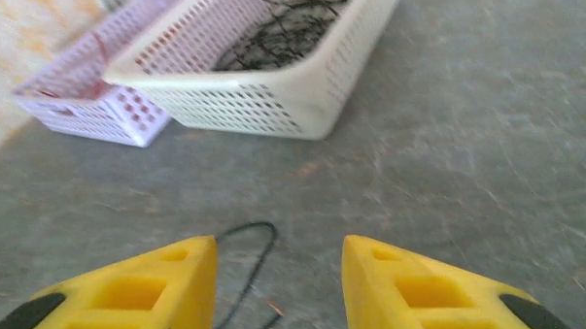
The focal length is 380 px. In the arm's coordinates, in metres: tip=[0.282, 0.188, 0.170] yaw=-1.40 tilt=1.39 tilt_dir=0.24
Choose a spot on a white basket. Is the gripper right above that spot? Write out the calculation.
White basket: at (295, 100)
Where the gripper would land: below the picture
Gap right in the picture ≈ -0.021 m
Gap up in the picture ≈ 0.188 m
Picture right, in the arm's axes = (cos(yaw), sin(yaw)) = (cos(-1.40), sin(-1.40)) = (0.170, -0.985)
Picture up, in the arm's axes = (-sin(yaw), cos(yaw)) = (0.985, 0.170)
Move = gap right × picture right + gap up × picture up = -0.021 × (0.170, -0.985) + 0.188 × (0.985, 0.170) = (0.182, 0.053) m
Goal = tip + move = (0.282, 0.188) + (0.182, 0.053) = (0.464, 0.241) m
Distance to move = √(0.182² + 0.053²) = 0.190 m
Lined up (within 0.02 m)? 0.190 ≥ 0.02, so no
